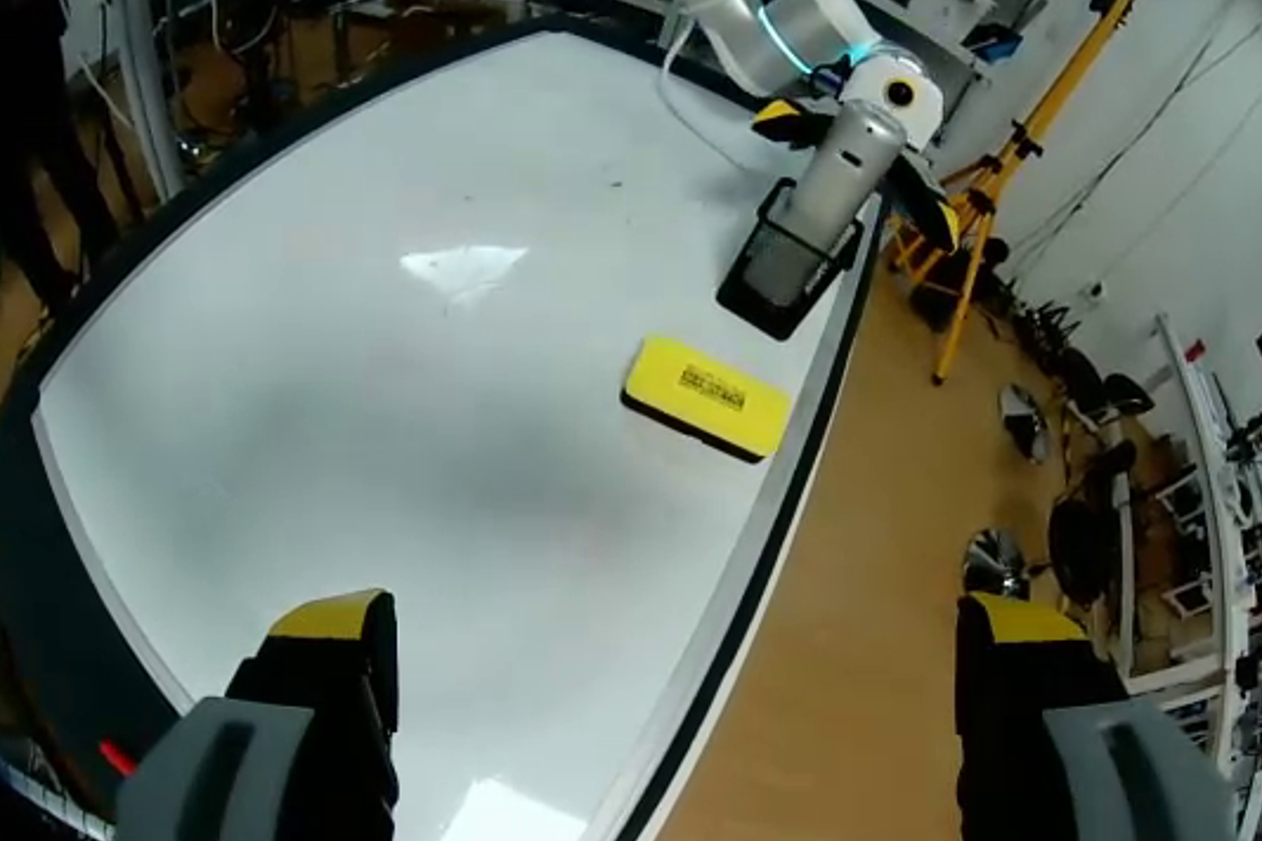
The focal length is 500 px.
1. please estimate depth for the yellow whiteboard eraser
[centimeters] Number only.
32.7
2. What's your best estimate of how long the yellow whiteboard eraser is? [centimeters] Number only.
10.8
